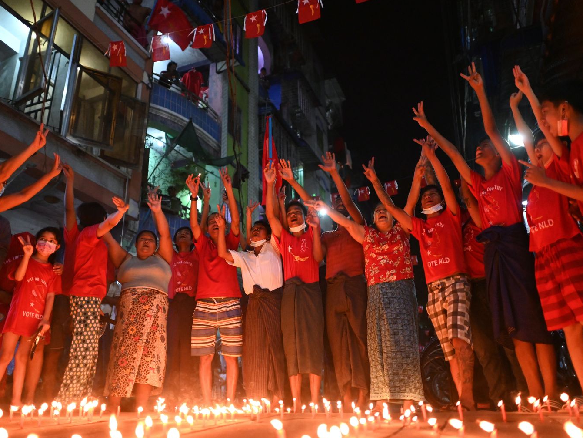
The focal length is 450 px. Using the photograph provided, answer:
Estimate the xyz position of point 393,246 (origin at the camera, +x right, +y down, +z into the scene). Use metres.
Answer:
(1.04, 0.28, 4.61)

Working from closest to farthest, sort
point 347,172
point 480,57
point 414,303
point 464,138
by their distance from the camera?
1. point 414,303
2. point 480,57
3. point 464,138
4. point 347,172

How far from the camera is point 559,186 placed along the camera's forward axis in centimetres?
319

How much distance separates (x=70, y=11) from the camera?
368 inches

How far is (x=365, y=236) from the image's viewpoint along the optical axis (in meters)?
4.77

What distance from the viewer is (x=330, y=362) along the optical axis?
16.4 feet

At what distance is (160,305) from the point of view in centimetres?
465

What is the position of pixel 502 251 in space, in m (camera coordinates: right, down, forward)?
(1.75, 0.27, 3.77)

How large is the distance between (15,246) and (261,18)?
216 inches

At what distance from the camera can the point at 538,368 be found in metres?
3.65

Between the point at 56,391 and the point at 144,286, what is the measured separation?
1.94m

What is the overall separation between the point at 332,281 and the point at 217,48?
15.1m

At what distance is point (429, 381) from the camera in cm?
500

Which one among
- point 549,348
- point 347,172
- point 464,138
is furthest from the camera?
point 347,172

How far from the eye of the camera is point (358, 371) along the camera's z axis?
4.50 metres

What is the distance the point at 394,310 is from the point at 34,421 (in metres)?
3.14

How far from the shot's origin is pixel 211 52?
17926 mm

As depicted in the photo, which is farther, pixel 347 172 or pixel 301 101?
pixel 347 172

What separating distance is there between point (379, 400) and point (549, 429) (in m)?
1.99

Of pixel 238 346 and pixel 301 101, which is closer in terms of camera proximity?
pixel 238 346

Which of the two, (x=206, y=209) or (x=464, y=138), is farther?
(x=464, y=138)

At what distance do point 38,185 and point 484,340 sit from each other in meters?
4.36

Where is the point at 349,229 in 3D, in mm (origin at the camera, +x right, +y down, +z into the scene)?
(616, 114, 4828)
